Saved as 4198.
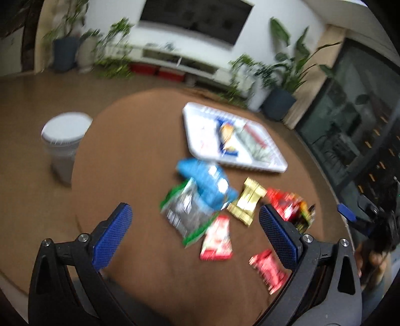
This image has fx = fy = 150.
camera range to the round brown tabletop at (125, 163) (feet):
1.0
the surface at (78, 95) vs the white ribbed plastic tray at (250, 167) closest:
white ribbed plastic tray at (250, 167)
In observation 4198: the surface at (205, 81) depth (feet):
7.1
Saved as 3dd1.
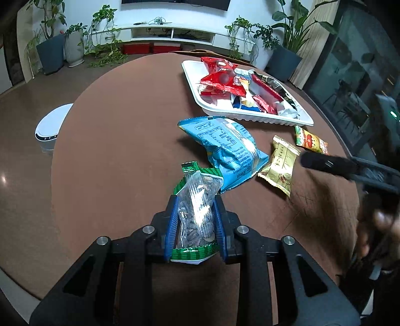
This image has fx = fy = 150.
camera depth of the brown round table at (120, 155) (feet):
0.6
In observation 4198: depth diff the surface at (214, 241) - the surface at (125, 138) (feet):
-0.3
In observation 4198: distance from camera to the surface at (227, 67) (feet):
6.6
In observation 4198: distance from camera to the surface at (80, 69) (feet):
4.8
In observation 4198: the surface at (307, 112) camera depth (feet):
8.0
